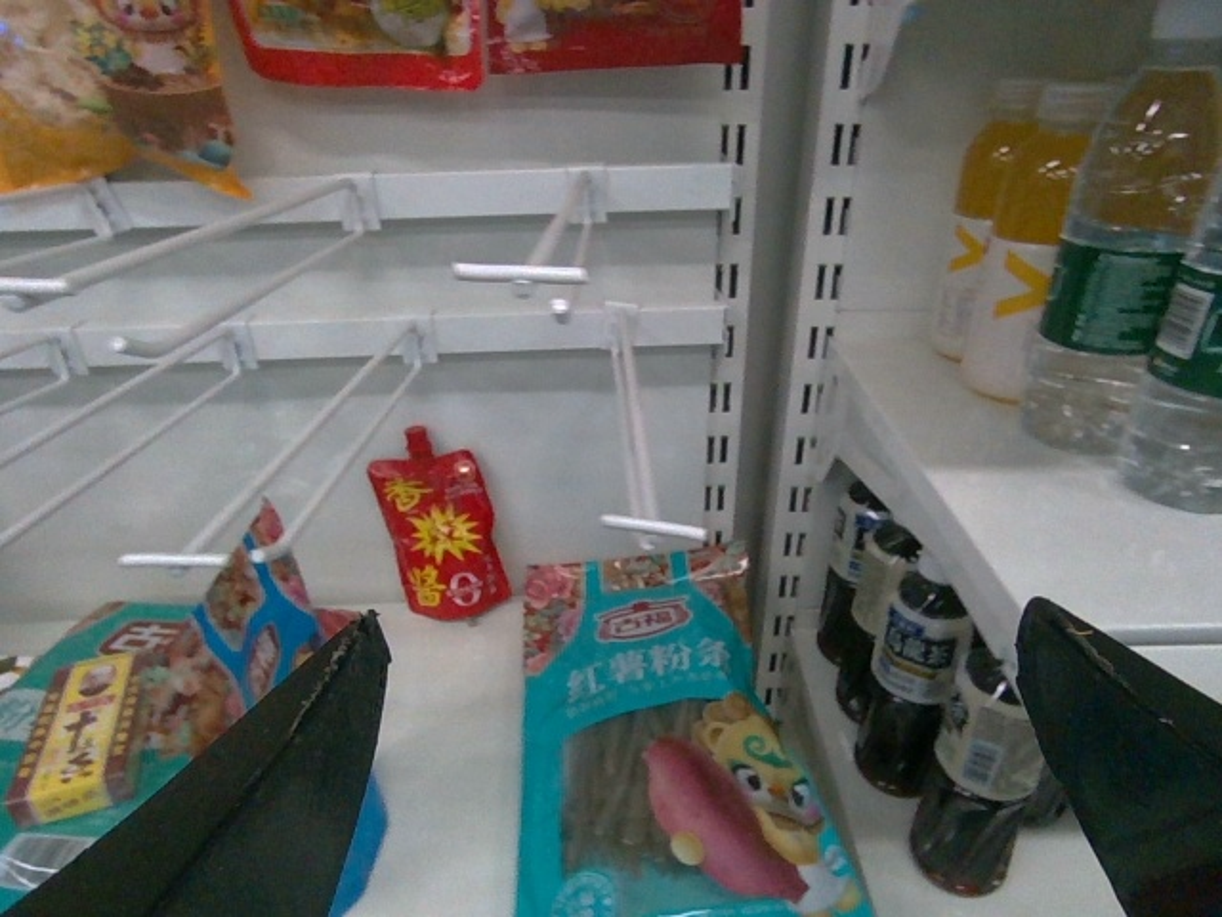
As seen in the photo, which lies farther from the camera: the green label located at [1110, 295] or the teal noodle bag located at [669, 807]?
teal noodle bag
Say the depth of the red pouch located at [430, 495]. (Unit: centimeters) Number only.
63.9
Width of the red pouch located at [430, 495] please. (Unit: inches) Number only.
3.5
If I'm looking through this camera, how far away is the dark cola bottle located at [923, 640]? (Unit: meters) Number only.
0.503
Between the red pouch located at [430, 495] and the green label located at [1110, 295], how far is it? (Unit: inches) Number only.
19.4
